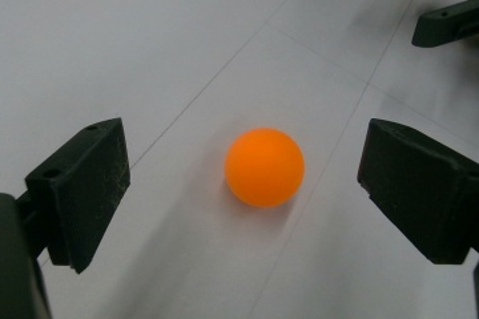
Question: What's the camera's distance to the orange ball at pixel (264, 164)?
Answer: 0.13 m

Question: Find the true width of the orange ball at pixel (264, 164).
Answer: 0.04 m

